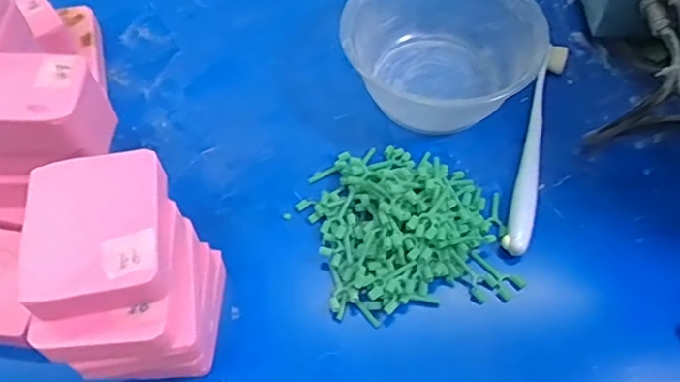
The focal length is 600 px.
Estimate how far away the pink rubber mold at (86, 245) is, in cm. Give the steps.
Edges: (96, 155), (96, 312)
Real span parallel to the image plane ≈ 7.0 cm
Span in the image = 312 - 155 = 157 px
Distance from the camera = focal length × real span / span in the image = 600 × 7.0 / 157 = 26.8 cm
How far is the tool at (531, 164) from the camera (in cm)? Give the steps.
Edges: (559, 46), (513, 256)
Real span parallel to the image plane ≈ 14.7 cm
Span in the image = √((559 - 513)² + (256 - 46)²) = 215 px
Distance from the camera = focal length × real span / span in the image = 600 × 14.7 / 215 = 41.0 cm
